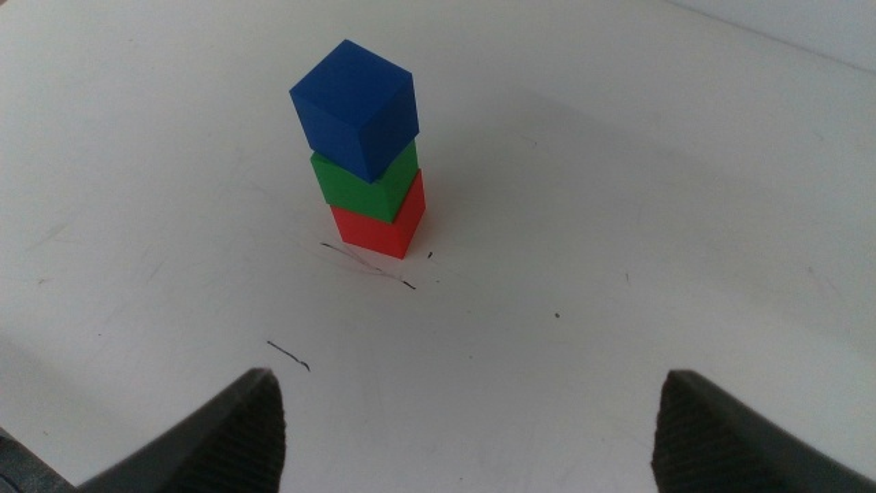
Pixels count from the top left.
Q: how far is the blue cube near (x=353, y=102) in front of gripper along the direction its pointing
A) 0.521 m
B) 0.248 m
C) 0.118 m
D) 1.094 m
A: B
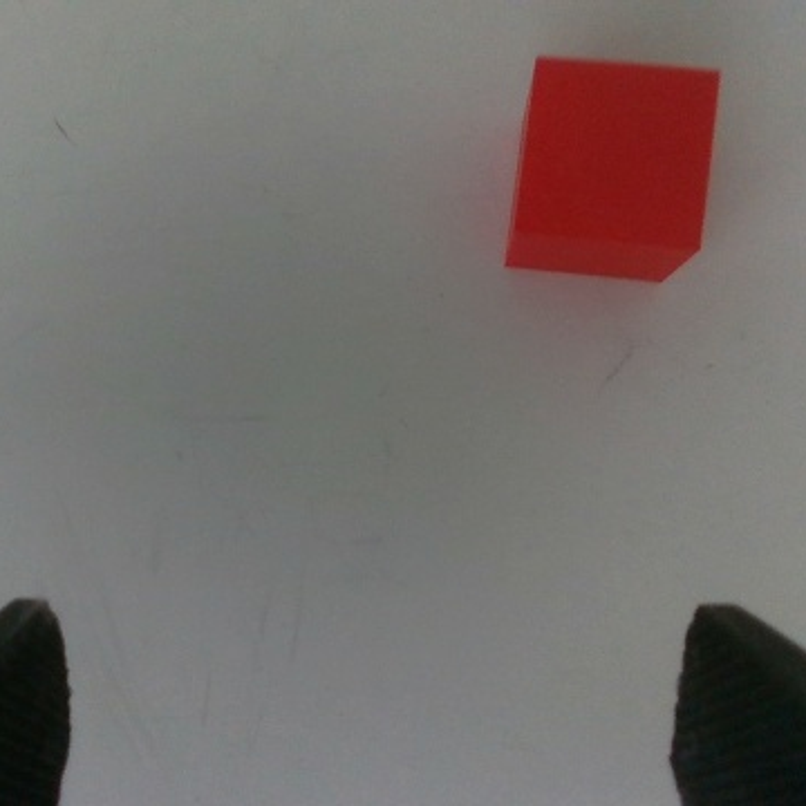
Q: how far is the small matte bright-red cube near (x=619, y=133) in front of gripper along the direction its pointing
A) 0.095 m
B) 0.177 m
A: B
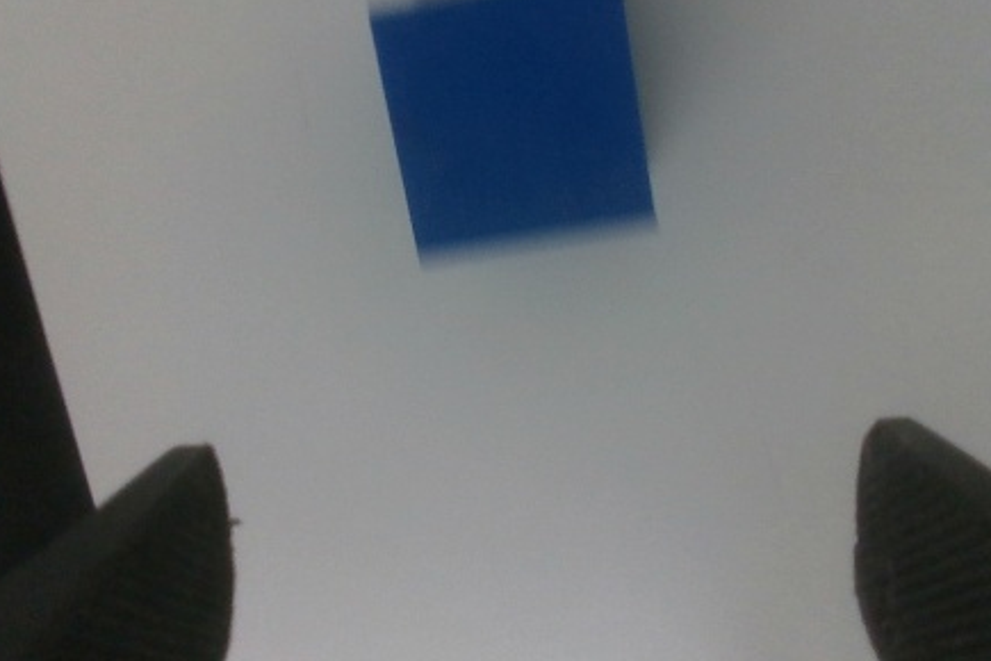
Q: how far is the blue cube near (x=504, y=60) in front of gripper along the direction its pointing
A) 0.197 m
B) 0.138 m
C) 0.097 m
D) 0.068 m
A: C
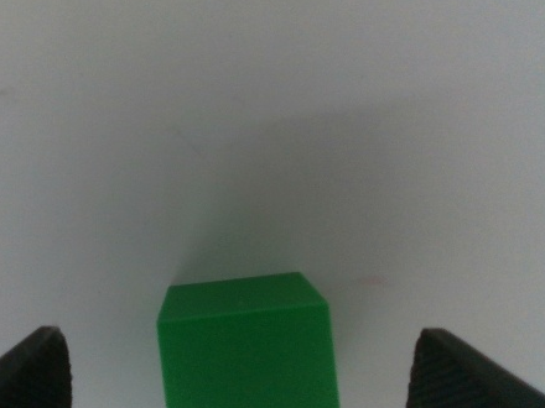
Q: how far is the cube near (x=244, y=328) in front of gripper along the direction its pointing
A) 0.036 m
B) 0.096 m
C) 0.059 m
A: A
